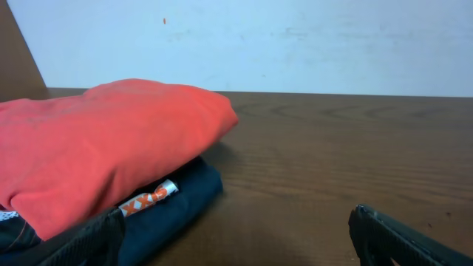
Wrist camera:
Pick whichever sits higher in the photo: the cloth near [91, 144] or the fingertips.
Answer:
the cloth near [91, 144]
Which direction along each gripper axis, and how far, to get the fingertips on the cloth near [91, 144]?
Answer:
0.118 metres left, 0.020 metres down, 0.097 metres forward
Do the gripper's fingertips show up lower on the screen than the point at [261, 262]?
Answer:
no
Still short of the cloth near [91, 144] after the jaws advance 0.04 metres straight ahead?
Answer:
yes
